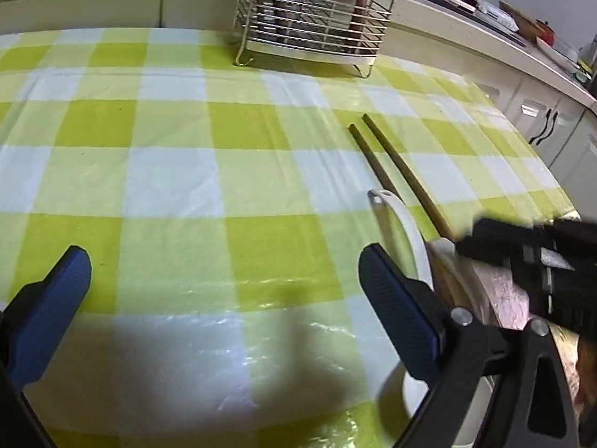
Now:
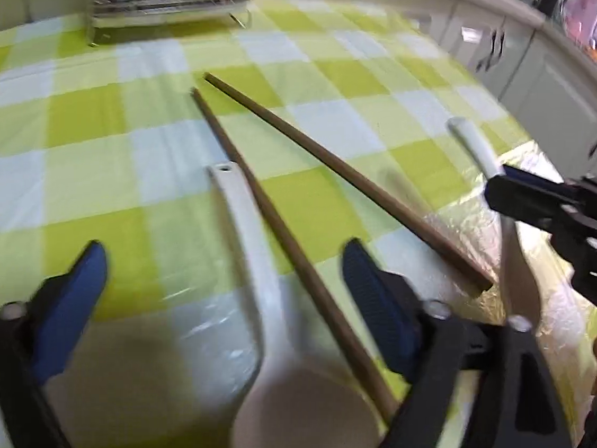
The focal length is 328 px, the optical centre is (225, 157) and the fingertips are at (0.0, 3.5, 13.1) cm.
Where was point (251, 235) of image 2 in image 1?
[419, 253]
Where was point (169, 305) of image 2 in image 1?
[344, 296]
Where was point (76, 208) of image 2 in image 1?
[254, 207]
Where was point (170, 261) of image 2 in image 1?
[343, 261]
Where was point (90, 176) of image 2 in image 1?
[264, 181]
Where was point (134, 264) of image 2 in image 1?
[313, 260]
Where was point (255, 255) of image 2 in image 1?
[422, 270]
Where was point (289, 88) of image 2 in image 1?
[408, 138]
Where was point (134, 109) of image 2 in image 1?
[292, 131]
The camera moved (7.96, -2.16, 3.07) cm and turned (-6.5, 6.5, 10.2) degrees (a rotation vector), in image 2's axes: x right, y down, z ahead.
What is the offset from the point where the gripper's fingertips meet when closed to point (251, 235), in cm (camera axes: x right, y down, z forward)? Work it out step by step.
Match in image 1: (419, 253)
Lens distortion: too large to triangulate
Estimated depth ≈ 14.0 cm
Right of the camera = (x − centre x) × depth / focal length = (251 − 225) × 14.0 / 328 = 1.1 cm
Down from the camera = (y − centre y) × depth / focal length = (235 − 157) × 14.0 / 328 = 3.3 cm
Offset = (right, down, depth) − fingertips = (1.1, 3.3, 14.0) − (0.0, 3.5, 13.1) = (1.1, -0.2, 0.9) cm
If I closed now, would that point be between the fingertips? maybe
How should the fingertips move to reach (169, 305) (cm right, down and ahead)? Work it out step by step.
Match in image 1: (344, 296)
Lens distortion: too large to triangulate
Estimated depth ≈ 13.4 cm
Right of the camera ≈ -2.5 cm
Down from the camera ≈ 6.6 cm
Offset = (right, down, depth) − fingertips = (-2.5, 6.6, 13.4) − (0.0, 3.5, 13.1) = (-2.5, 3.1, 0.3) cm
If I closed now, would that point be between the fingertips? no
